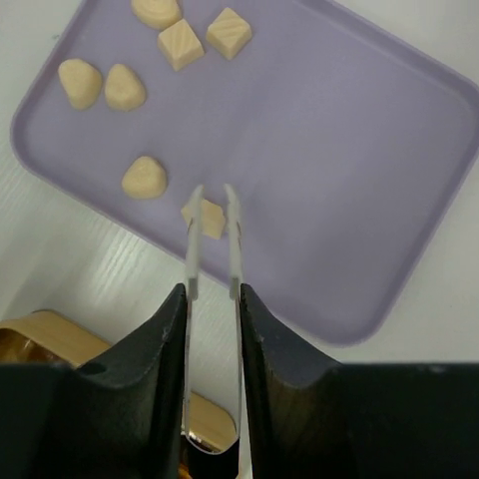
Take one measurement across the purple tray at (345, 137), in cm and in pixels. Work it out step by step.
Actual span ≈ 31.1 cm
Opposite edges: (71, 22), (431, 232)
Span in the image = √((431 - 71)² + (232 - 22)²) = 417 px
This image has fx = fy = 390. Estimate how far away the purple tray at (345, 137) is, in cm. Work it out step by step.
Distance from the camera = focal length × actual span / span in the image = 390 × 31.1 / 417 = 29.1 cm
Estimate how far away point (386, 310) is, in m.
0.28
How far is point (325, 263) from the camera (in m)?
0.29
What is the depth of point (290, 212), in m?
0.29
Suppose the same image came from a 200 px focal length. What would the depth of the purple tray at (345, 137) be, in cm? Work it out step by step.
Distance from the camera = focal length × actual span / span in the image = 200 × 31.1 / 417 = 14.9 cm
